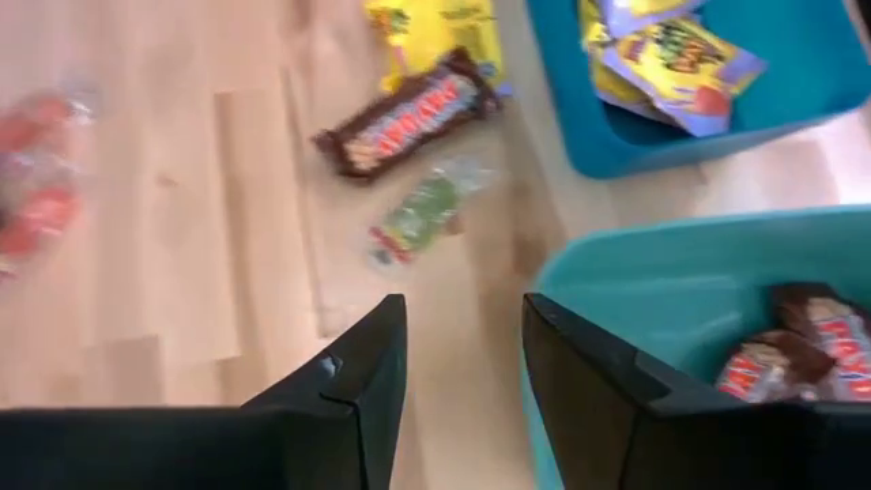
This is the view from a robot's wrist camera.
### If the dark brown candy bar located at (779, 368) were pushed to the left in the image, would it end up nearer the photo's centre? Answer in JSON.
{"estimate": "yes"}

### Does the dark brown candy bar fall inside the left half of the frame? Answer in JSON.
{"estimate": "no"}

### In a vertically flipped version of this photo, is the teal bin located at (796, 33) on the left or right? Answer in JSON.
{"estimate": "right"}

